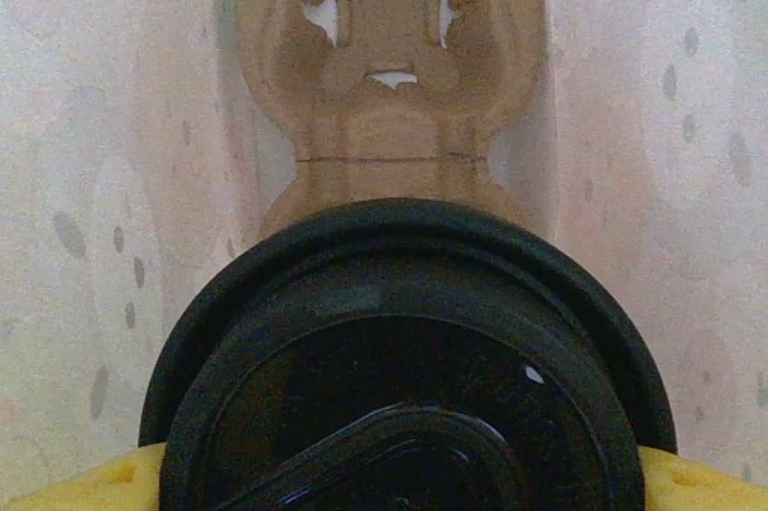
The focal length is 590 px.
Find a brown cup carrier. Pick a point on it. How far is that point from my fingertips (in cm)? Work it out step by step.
Where the fingertips would meet: at (413, 480), depth ~ 9.3 cm
Brown cup carrier: at (369, 138), depth ~ 20.9 cm
Forward = object depth - fingertip depth = 20.9 - 9.3 = 11.6 cm
Right of the fingertips ~ -1.5 cm
Down from the fingertips ~ -7.9 cm
Total distance = sqrt(forward**2 + right**2 + down**2) = sqrt(11.6**2 + (-1.5)**2 + (-7.9)**2) = 14.1 cm
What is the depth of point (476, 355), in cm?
8.0
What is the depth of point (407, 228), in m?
0.093
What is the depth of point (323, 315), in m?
0.080
